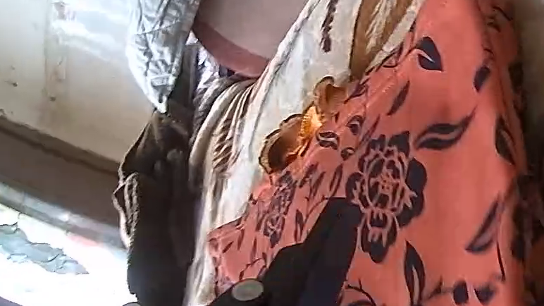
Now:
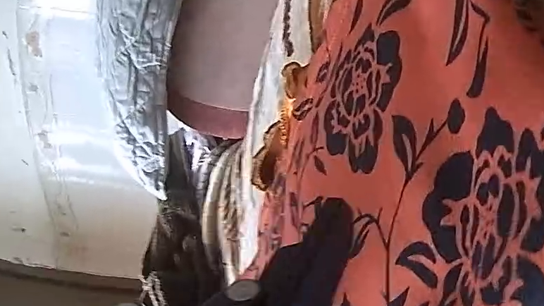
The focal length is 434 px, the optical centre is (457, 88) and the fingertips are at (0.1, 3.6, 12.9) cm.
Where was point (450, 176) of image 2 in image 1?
out of view
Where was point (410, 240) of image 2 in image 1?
out of view
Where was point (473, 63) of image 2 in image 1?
[485, 280]
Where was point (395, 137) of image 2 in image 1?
[406, 261]
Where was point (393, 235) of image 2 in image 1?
out of view
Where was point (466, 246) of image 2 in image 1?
out of view
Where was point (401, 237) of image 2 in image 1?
out of view
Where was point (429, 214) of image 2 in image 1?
out of view
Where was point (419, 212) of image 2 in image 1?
out of view
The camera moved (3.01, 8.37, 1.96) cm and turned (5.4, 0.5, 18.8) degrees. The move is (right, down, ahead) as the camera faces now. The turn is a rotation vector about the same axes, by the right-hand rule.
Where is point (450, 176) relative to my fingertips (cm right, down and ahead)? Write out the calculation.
Match in image 1: out of view, so can't triangulate
Estimated depth ≈ 13.0 cm
Right of the camera = (x - centre x) × depth / focal length = (450 - 457) × 13.0 / 434 = -0.2 cm
Down from the camera = (y - centre y) × depth / focal length = (176 - 88) × 13.0 / 434 = 2.6 cm
Offset = (right, down, depth) - fingertips = (-0.2, 2.6, 13.0) - (0.1, 3.6, 12.9) = (-0.3, -1.0, 0.1) cm
Is that point where the fingertips would close? yes
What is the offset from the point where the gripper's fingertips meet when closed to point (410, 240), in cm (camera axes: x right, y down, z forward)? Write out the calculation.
Match in image 1: out of view, so can't triangulate
Estimated depth ≈ 14.5 cm
Right of the camera ≈ -1.7 cm
Down from the camera ≈ 5.3 cm
Offset = (right, down, depth) - fingertips = (-1.7, 5.3, 14.5) - (0.1, 3.6, 12.9) = (-1.8, 1.7, 1.6) cm
Is that point where the fingertips would close? no
